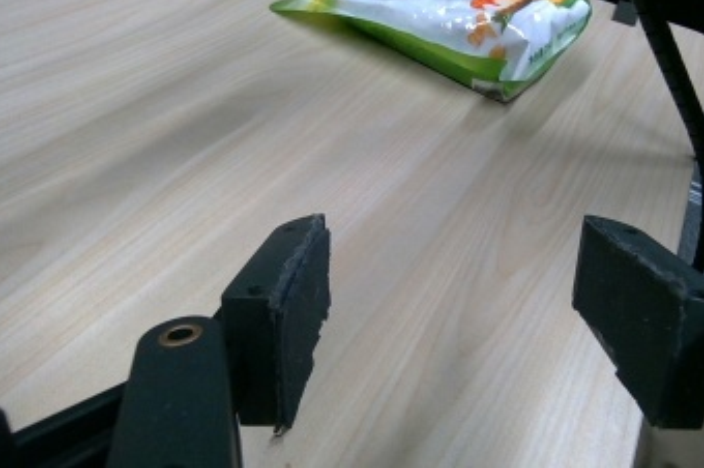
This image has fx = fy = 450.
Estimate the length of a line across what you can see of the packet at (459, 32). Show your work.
Real size ~ 21.8 cm
Opposite edges: (272, 4), (567, 48)
Size in pixels = sqrt((567 - 272)**2 + (48 - 4)**2) = 298 px
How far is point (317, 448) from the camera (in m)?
0.146
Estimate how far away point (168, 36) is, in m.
0.296
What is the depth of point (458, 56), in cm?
28.2
